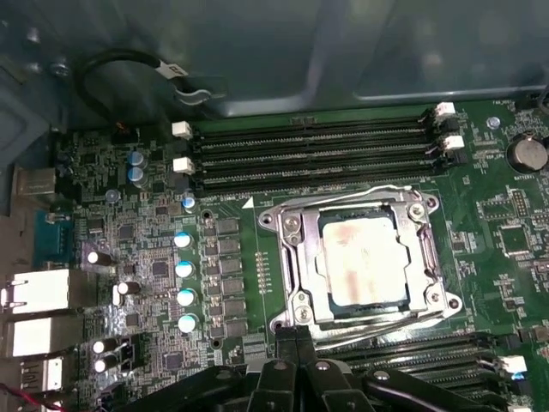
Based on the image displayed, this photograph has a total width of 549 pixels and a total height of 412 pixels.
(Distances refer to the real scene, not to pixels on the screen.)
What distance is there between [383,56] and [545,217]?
0.14 metres

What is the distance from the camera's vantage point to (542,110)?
21.4 cm

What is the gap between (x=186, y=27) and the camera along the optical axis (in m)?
0.14

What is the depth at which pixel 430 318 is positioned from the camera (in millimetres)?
176

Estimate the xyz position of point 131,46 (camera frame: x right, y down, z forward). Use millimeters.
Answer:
(-59, -68, 141)

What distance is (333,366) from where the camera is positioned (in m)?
0.11

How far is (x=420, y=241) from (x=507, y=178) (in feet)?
0.24

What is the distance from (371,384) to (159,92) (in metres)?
0.16

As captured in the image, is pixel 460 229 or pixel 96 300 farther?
pixel 460 229

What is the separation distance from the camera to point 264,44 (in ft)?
0.49

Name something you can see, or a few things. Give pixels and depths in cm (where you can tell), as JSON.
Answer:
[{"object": "thin wire locking lever", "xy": [343, 196]}, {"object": "cpu cover", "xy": [420, 258], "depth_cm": 17.9}, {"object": "green motherboard", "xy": [155, 258], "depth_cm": 17.7}]

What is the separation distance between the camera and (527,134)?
20.0cm

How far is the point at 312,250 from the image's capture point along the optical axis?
0.580 ft

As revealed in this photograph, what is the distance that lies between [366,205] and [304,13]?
100 millimetres

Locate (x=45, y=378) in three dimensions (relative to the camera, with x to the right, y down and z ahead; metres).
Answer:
(-0.100, 0.074, 0.147)

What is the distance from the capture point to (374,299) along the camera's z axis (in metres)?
0.17

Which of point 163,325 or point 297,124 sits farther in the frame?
point 297,124

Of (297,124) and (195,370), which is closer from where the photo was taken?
(195,370)
